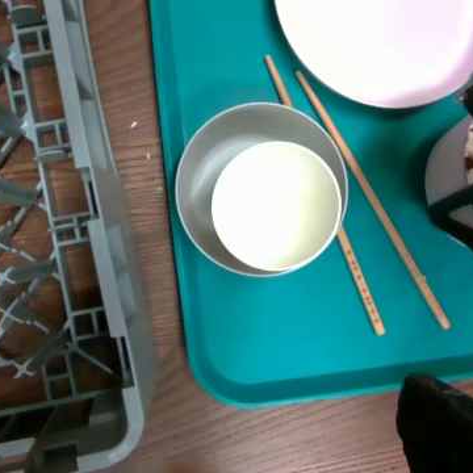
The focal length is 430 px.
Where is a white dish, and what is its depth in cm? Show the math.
Location: (277, 192)
Edges: (230, 251), (322, 159)
Size in pixels = √((322 − 230)² + (251 − 159)²) = 130 px
True size ≈ 7.7 cm
Distance from the camera = focal length × true size / size in pixels = 430 × 7.7 / 130 = 25.5 cm
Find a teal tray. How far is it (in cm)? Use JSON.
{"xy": [283, 343], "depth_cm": 34.2}
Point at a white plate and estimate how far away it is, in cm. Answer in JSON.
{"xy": [394, 51], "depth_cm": 34.3}
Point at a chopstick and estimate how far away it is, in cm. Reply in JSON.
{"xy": [350, 256], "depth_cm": 34.1}
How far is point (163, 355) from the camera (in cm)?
33.8
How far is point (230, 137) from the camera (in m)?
0.31
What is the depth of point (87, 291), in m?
0.33
